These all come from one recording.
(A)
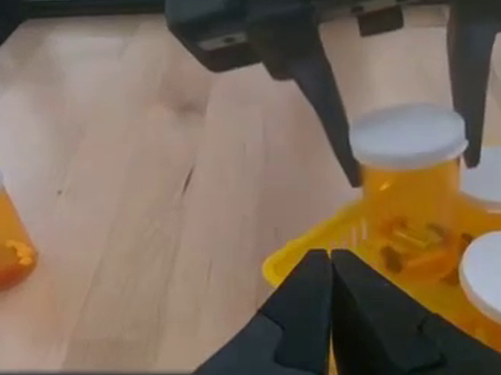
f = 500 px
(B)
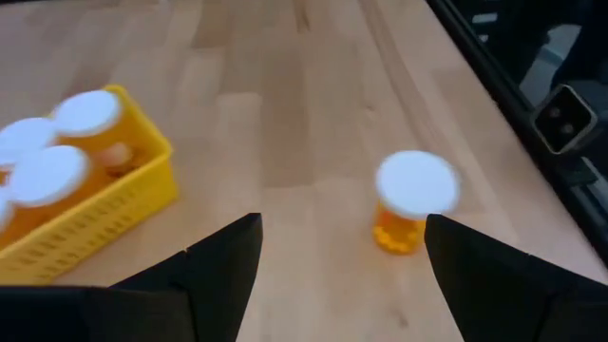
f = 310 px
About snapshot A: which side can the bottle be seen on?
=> right
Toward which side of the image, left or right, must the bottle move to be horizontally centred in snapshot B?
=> right
